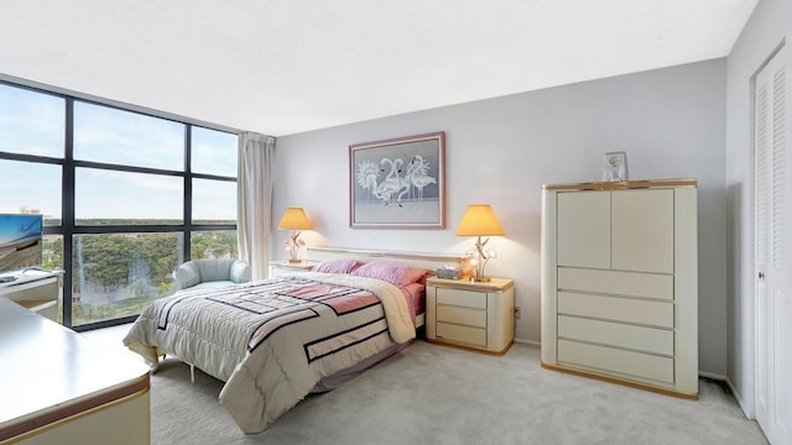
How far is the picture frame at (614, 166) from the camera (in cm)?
297.5
